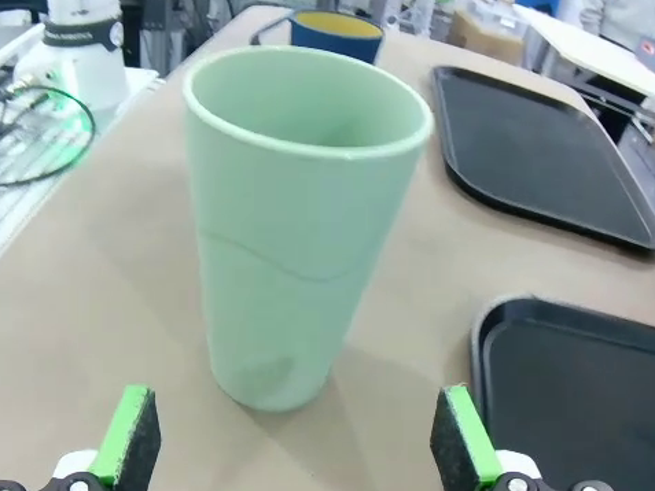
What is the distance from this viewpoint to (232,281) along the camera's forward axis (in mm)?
186

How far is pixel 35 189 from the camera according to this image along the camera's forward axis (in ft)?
1.840

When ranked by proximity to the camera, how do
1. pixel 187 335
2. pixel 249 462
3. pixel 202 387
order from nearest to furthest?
pixel 249 462 → pixel 202 387 → pixel 187 335

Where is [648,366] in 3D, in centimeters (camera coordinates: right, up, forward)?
(25.1, -8.9, 32.0)

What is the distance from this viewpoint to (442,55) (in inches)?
29.84

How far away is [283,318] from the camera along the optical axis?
195 mm

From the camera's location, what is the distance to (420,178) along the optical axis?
1.479ft

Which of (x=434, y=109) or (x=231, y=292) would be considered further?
(x=434, y=109)

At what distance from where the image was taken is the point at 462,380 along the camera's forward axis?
290mm

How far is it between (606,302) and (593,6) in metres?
1.865

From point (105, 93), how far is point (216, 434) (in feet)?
2.048

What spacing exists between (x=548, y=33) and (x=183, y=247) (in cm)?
130.6

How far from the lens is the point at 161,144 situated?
42.7cm

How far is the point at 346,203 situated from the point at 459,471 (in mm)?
85

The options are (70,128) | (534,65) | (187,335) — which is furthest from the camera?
(534,65)

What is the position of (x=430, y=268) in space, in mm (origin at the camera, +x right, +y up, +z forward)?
(76, -16, 361)

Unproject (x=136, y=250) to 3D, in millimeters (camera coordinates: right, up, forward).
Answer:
(-132, -2, 326)

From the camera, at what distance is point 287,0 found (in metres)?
1.574

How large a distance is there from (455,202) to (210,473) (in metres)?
0.312

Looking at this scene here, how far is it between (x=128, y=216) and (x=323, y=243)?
0.237 metres

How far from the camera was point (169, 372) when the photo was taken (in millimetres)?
261

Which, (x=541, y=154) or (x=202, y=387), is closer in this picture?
(x=202, y=387)
